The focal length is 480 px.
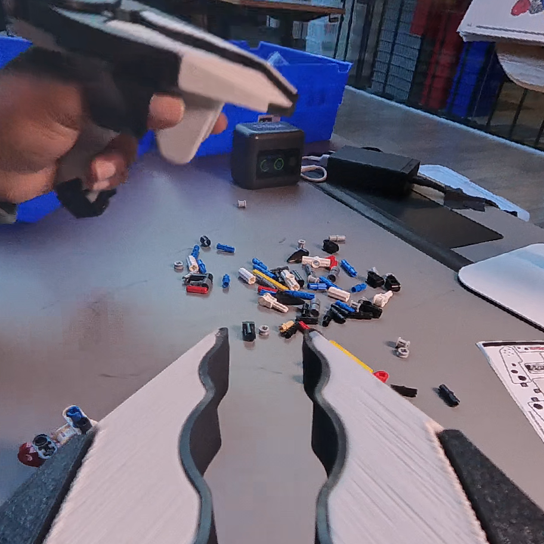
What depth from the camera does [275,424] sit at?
0.825 feet

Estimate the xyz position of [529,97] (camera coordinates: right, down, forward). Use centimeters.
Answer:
(234.0, -148.5, 485.5)

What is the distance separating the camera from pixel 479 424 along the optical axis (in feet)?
0.870

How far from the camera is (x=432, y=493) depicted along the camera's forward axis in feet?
0.246

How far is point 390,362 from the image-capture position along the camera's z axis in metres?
0.311

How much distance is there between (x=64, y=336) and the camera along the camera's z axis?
307mm

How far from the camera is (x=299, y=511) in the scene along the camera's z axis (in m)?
0.201

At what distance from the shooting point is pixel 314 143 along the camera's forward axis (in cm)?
79.2

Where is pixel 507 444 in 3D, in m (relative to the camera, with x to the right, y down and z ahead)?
(0.131, 0.096, 0.252)

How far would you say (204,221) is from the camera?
0.493m

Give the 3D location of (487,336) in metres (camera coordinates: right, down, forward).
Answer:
(0.158, 0.050, 0.351)

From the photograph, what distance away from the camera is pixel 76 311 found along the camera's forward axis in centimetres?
33.4
